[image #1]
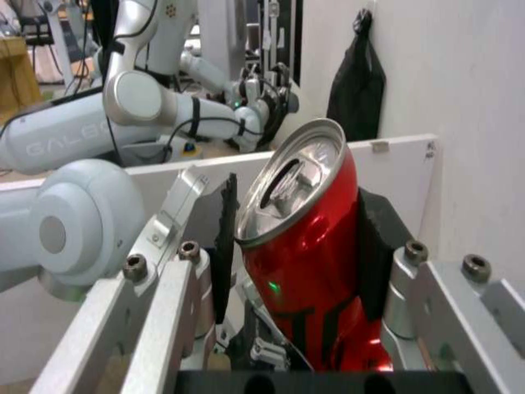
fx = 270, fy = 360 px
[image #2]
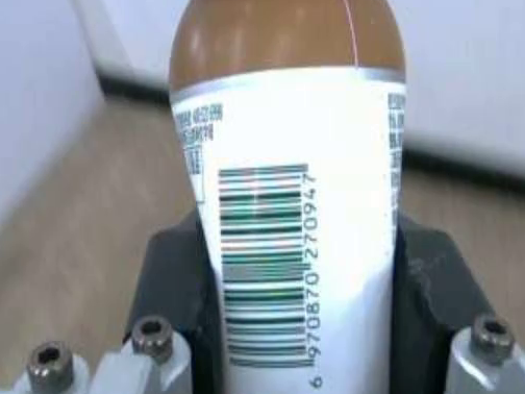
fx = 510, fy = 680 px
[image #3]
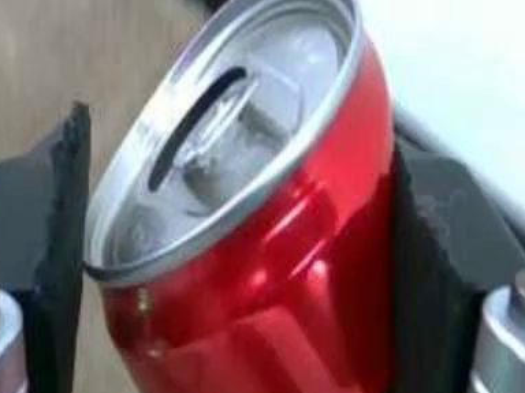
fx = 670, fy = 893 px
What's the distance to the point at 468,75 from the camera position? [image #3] ~548 millimeters
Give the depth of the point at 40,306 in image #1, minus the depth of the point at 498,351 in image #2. 534 millimeters
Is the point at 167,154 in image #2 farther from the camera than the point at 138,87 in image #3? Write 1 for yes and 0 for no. 1
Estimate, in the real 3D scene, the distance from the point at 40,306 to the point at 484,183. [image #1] ~1037 millimeters
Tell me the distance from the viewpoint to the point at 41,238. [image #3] ~96 millimeters
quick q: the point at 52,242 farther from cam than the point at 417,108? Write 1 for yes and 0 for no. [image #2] 1
